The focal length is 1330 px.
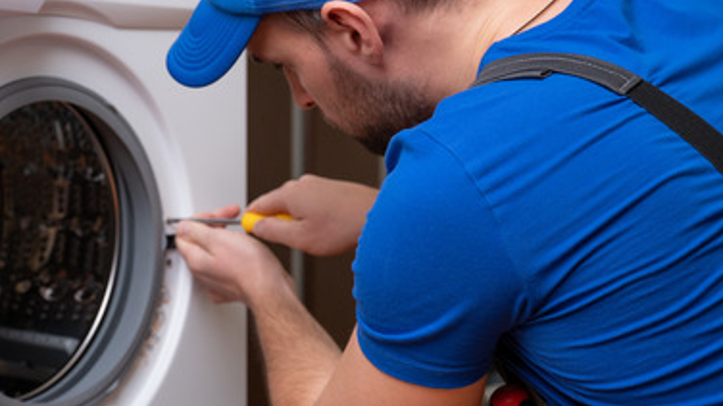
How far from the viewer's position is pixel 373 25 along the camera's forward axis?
1.12m

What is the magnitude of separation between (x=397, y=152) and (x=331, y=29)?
17cm

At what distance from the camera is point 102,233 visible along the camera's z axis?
1.59 m

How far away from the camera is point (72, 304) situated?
5.25 feet

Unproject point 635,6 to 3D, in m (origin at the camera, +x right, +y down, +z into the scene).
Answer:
(0.21, -0.15, 1.02)

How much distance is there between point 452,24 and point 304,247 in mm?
439

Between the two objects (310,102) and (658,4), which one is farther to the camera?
(310,102)

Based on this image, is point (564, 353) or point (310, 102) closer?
point (564, 353)

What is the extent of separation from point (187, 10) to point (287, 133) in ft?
3.54

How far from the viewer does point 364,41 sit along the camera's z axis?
114 cm

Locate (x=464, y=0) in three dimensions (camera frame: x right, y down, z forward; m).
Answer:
(0.09, -0.17, 1.13)

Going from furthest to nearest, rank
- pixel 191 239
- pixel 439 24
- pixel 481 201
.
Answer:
pixel 191 239 → pixel 439 24 → pixel 481 201

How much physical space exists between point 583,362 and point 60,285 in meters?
0.84

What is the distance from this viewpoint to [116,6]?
144 cm

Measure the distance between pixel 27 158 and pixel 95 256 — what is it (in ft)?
0.50

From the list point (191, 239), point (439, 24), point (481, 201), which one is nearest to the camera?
point (481, 201)

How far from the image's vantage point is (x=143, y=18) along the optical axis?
4.89 ft

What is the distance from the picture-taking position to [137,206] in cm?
154

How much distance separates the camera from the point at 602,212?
926 mm

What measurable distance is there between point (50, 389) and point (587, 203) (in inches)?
30.6

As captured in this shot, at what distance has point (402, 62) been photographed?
115 centimetres

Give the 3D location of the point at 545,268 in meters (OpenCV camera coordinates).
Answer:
(0.13, 0.05, 0.94)
